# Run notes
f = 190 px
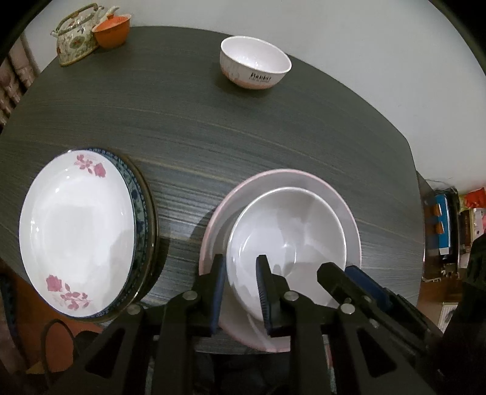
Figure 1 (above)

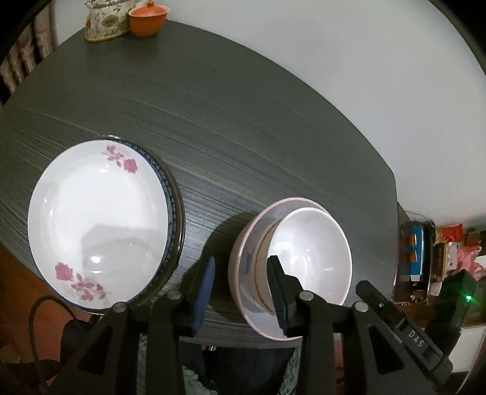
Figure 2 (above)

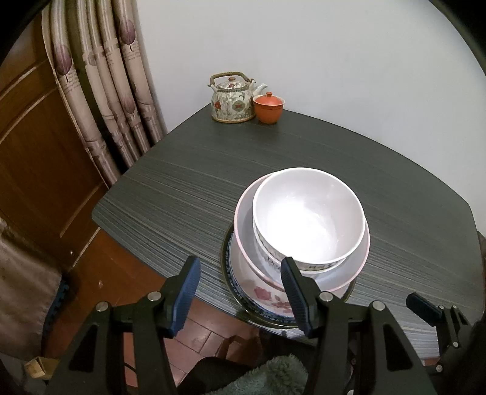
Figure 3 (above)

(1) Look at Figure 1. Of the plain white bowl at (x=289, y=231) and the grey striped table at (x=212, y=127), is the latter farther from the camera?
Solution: yes
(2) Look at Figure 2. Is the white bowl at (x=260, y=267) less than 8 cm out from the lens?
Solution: no
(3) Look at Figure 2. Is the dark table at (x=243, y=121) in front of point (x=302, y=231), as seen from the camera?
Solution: no
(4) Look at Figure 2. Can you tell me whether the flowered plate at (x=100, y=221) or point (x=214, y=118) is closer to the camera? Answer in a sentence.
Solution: Of the two, the flowered plate at (x=100, y=221) and point (x=214, y=118), the one nearest the camera is the flowered plate at (x=100, y=221).
